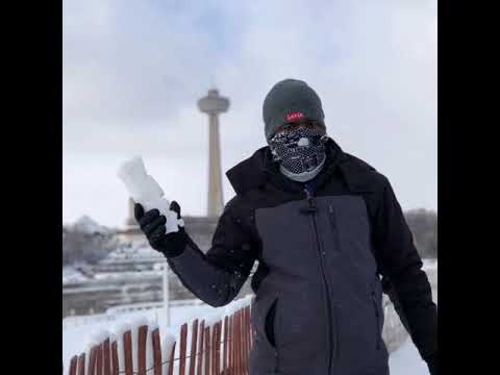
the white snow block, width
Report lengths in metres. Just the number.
0.08
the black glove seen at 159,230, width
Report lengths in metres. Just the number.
0.11
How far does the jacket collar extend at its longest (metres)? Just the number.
0.43
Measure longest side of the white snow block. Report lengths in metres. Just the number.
0.23
